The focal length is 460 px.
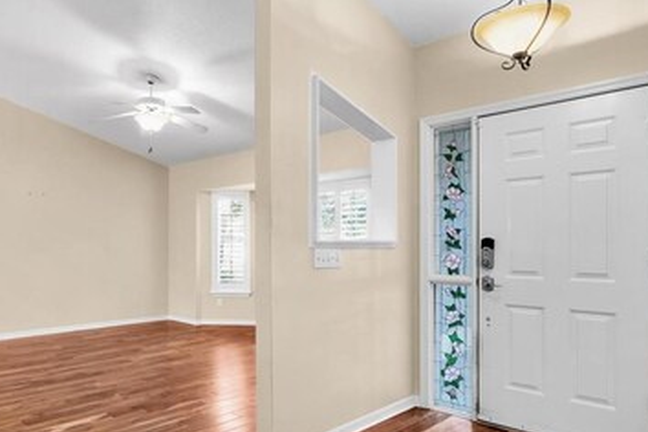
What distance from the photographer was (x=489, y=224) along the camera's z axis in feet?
11.3

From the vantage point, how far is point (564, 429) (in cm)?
311

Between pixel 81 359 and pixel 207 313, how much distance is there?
284 centimetres

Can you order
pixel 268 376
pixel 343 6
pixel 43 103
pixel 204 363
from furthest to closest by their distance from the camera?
pixel 43 103 → pixel 204 363 → pixel 343 6 → pixel 268 376

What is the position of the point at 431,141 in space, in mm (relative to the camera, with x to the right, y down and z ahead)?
(743, -548, 3764)

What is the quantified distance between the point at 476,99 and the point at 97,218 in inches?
219

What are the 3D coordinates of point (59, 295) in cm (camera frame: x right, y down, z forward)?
(-388, 116, 601)

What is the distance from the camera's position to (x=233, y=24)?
3.73 meters

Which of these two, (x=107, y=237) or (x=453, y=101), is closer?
(x=453, y=101)

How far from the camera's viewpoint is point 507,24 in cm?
243

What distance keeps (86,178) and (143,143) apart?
102cm

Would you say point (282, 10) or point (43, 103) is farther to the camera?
point (43, 103)

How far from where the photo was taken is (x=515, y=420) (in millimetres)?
3272

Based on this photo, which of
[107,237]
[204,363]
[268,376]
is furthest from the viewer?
[107,237]

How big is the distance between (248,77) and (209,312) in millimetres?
4136

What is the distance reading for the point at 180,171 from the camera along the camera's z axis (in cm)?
768

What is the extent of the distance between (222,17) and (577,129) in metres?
2.57

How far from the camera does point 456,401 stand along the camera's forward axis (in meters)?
3.60

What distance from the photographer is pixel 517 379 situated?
330cm

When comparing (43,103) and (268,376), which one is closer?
(268,376)

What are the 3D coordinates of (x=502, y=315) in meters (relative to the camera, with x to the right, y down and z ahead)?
(1.14, 0.69, 3.39)

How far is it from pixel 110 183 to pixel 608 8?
626 cm

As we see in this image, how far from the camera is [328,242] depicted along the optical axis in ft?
9.49
